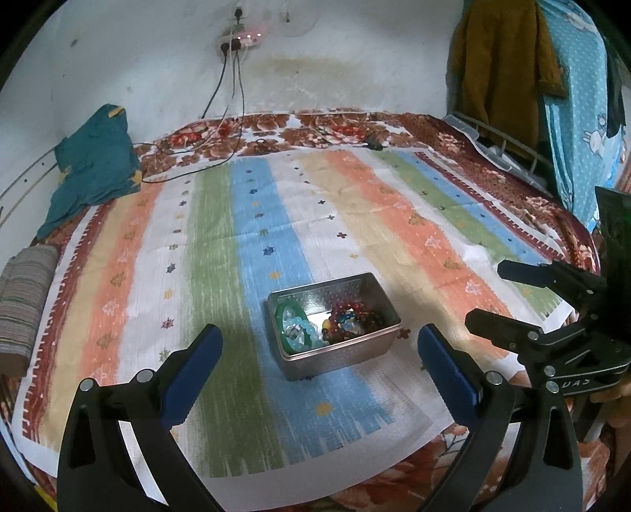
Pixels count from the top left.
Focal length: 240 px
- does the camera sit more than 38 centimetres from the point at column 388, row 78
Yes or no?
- Yes.
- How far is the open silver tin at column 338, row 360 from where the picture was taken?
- 25.9 centimetres.
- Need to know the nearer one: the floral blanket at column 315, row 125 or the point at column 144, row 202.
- The point at column 144, row 202.
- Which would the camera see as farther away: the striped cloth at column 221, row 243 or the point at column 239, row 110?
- The point at column 239, row 110.
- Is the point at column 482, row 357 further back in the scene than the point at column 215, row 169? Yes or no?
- No.
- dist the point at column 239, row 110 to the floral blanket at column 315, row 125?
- 34.5 centimetres.
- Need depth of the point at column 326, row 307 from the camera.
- 34.0 centimetres.
